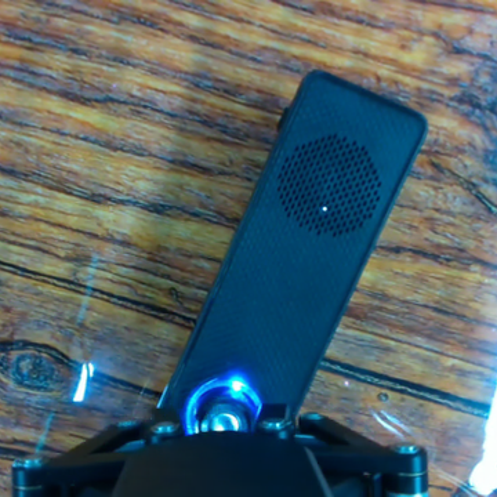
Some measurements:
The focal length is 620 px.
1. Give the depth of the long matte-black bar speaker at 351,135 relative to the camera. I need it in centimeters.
about 26.9 cm
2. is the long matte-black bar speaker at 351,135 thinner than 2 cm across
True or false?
false
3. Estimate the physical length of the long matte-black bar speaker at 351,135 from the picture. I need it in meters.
about 0.137 m
